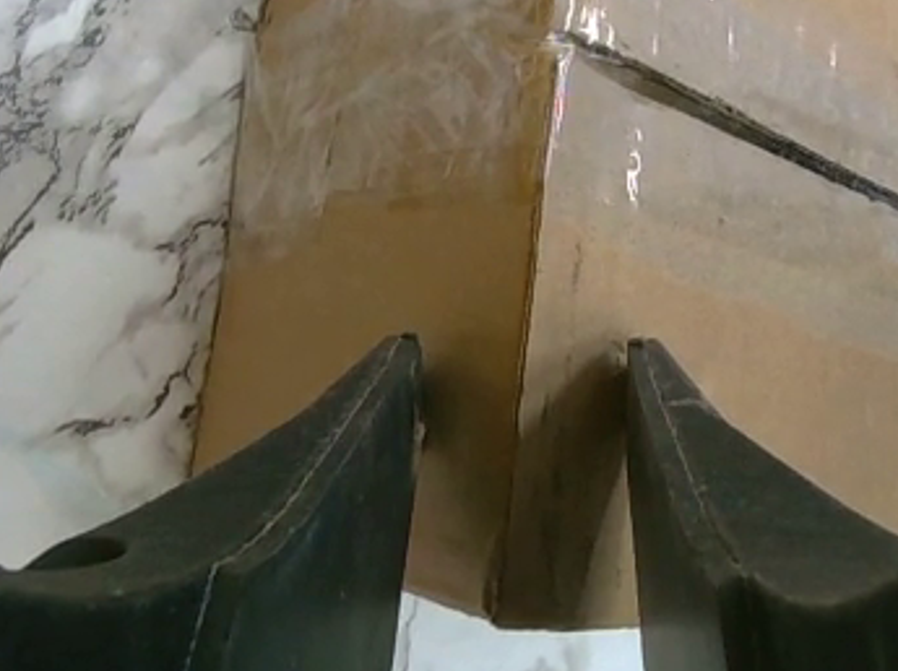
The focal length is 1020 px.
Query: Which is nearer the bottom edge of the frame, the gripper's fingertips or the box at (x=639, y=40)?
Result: the gripper's fingertips
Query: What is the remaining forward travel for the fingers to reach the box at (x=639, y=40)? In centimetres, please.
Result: 4.2 cm
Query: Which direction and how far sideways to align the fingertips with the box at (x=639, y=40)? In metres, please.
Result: right: 0.018 m
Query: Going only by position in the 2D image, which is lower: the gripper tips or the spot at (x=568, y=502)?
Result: the spot at (x=568, y=502)
